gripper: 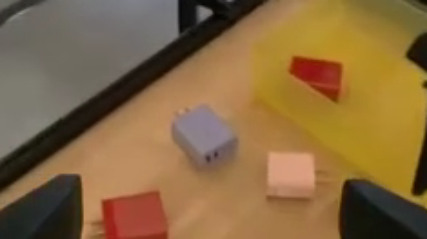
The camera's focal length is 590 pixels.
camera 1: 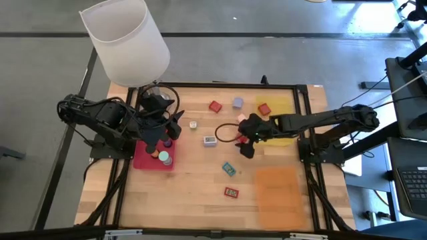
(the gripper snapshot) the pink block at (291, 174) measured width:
4.6 cm
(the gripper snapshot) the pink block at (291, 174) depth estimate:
55.3 cm
